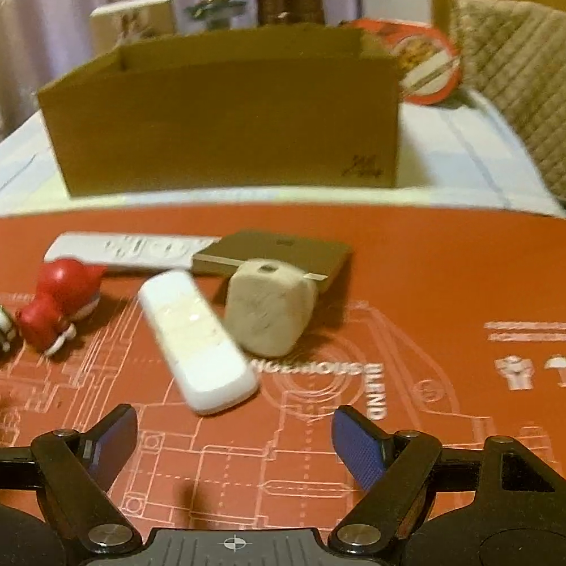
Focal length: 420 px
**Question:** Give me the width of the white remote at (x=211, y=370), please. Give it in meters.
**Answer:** 0.037

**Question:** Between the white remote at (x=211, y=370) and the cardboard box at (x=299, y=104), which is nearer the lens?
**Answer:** white remote

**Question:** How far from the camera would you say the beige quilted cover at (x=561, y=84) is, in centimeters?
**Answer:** 50.4

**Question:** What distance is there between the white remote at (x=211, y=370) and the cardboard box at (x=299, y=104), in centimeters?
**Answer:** 23.3

